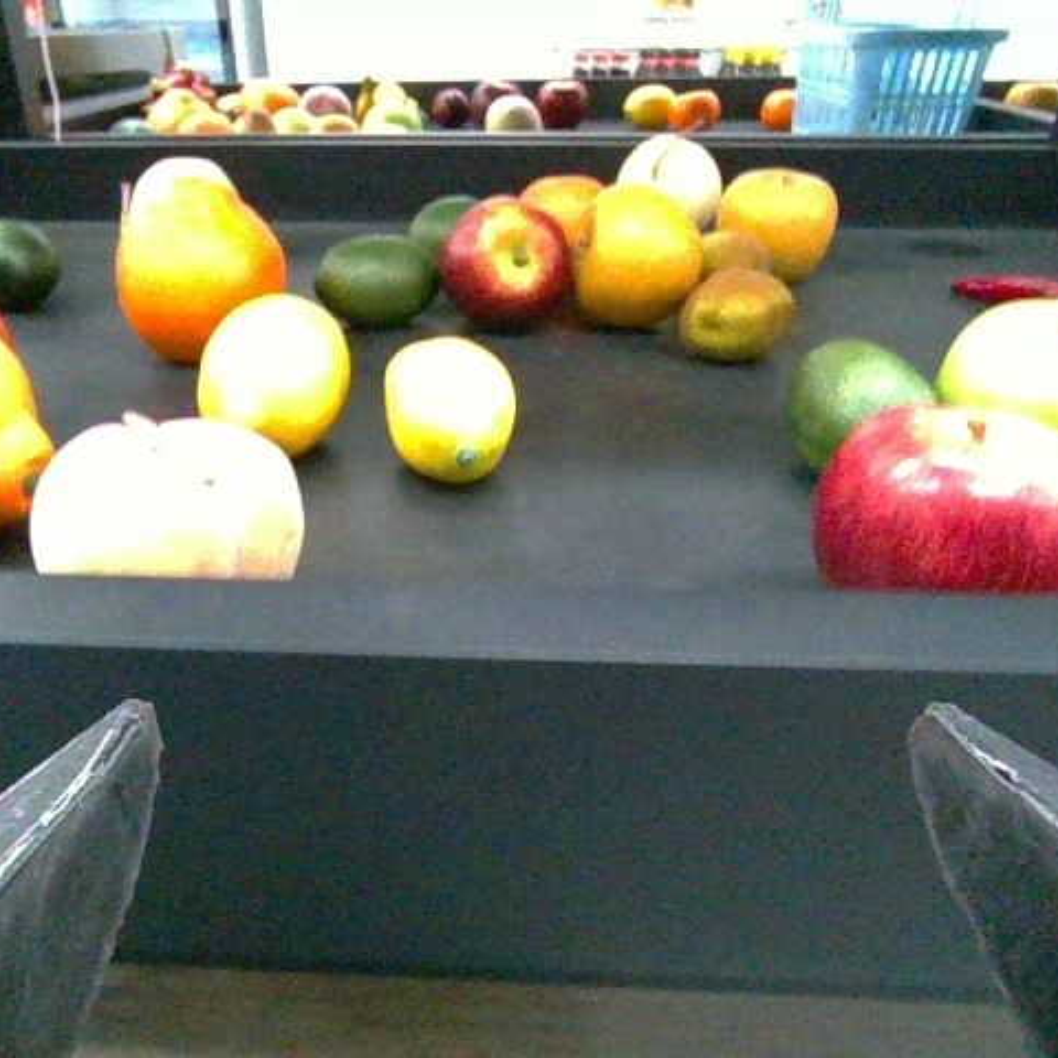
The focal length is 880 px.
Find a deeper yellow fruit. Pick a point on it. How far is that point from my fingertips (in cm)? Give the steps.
Where the fingertips would meet: at (525, 737), depth ≈ 10.0 cm
Deeper yellow fruit: at (274, 369), depth ≈ 37.5 cm
Forward = object depth − fingertip depth = 37.5 − 10.0 = 27.5 cm
Right of the fingertips ≈ -8.6 cm
Down from the fingertips ≈ -9.5 cm
Distance = √(forward² + right² + down²) = √(27.5² + (-8.6)² + (-9.5)²) = 30.3 cm
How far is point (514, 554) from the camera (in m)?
0.34
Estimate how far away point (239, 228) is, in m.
0.48
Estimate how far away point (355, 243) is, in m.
0.54
